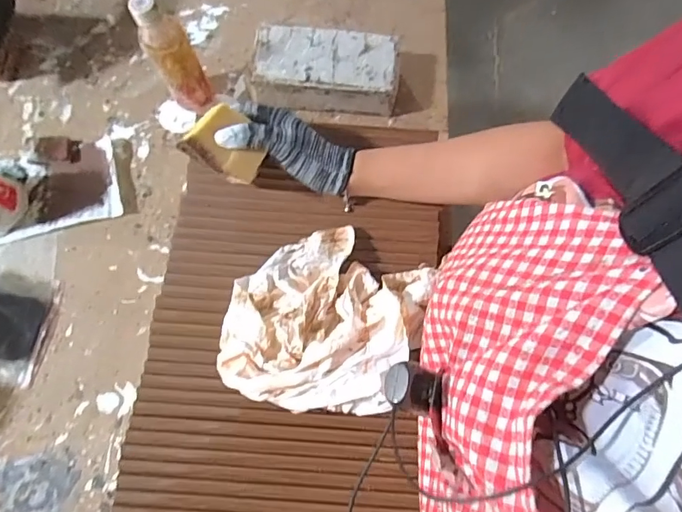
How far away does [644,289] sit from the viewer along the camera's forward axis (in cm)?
17.5

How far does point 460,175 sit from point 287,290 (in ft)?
0.689

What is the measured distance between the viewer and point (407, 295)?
0.433 meters

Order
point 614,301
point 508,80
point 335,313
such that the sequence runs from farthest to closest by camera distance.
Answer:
point 508,80 > point 335,313 > point 614,301

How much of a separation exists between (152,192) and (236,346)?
334mm

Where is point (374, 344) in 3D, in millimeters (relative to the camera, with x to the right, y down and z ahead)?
(32, 83, 406)

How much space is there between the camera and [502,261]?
0.239 meters

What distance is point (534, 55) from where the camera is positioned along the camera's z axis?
216.5 centimetres

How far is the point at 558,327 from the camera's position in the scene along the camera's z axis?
18.8cm

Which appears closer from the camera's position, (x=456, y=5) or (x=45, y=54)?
(x=45, y=54)

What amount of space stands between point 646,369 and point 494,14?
7.368 feet

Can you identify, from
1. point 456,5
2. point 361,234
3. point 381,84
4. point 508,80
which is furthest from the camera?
point 508,80

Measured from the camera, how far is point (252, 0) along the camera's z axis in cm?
74.2

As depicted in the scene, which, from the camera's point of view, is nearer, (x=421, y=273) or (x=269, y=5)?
(x=421, y=273)

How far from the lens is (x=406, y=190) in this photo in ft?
1.498

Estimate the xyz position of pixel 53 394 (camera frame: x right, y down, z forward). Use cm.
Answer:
(-35.8, 17.3, 55.9)

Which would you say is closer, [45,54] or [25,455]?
[25,455]

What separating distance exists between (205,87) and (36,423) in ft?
1.611

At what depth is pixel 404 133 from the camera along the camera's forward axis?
20.97 inches

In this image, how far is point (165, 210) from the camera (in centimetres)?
63.1

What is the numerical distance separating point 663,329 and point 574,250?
0.178ft

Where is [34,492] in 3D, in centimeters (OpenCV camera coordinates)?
(-36.0, 27.8, 52.6)

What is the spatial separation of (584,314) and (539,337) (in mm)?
21
